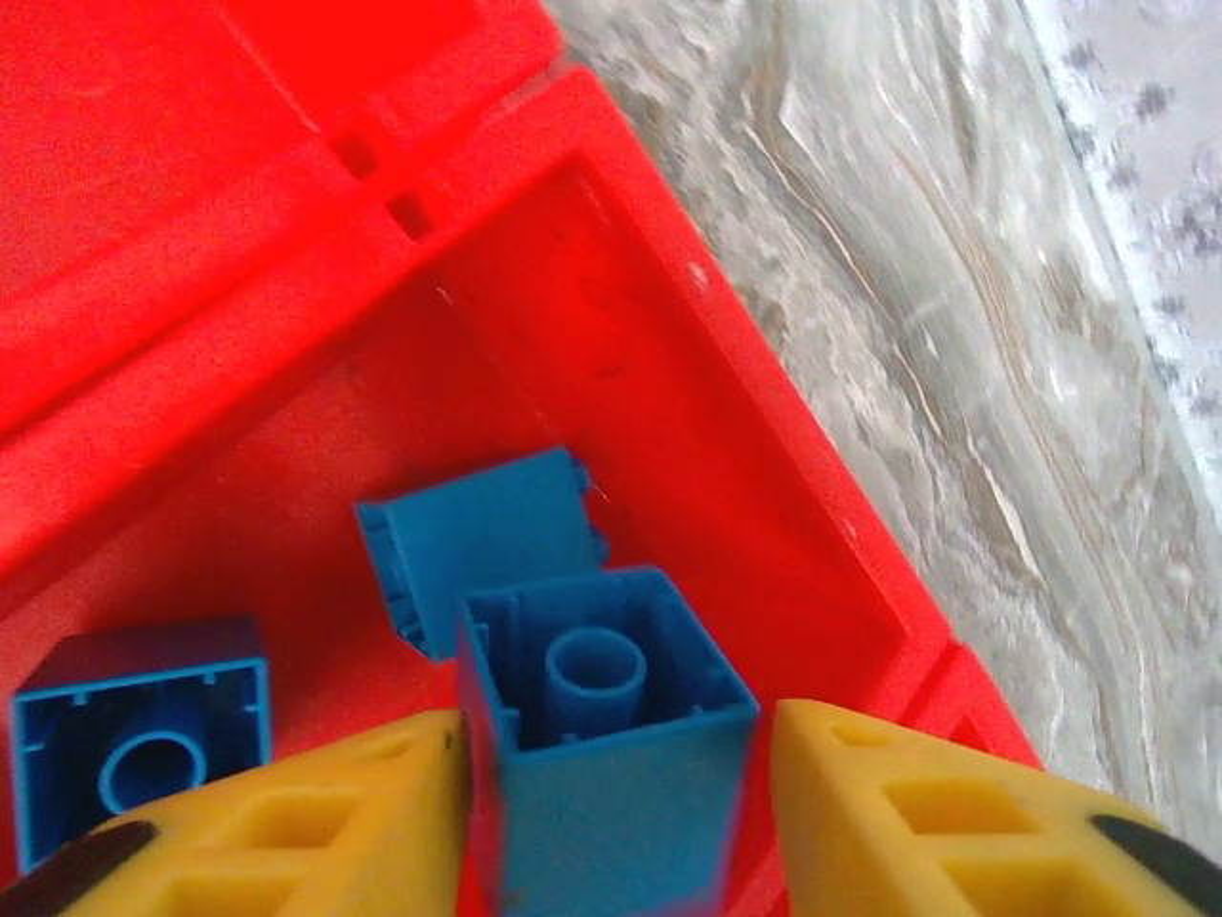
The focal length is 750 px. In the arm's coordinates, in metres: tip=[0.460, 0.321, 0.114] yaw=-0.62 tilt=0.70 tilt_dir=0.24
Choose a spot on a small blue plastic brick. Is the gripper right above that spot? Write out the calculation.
Small blue plastic brick: at (573, 675)
Where the gripper would land: (622, 741)
Offset right in the image ≈ -0.003 m
Offset up in the image ≈ 0.008 m
Image right, in the arm's axes = (cos(yaw), sin(yaw)) = (cos(-0.62), sin(-0.62)) = (0.814, -0.581)
Image up, in the arm's axes = (-sin(yaw), cos(yaw)) = (0.581, 0.814)
Move = offset right × image right + offset up × image up = -0.003 × (0.814, -0.581) + 0.008 × (0.581, 0.814) = (0.002, 0.008) m
Goal = tip + move = (0.460, 0.321) + (0.002, 0.008) = (0.462, 0.329) m
Distance to move = √(0.002² + 0.008²) = 0.008 m
Lined up (within 0.02 m)? 0.008 < 0.02, so yes
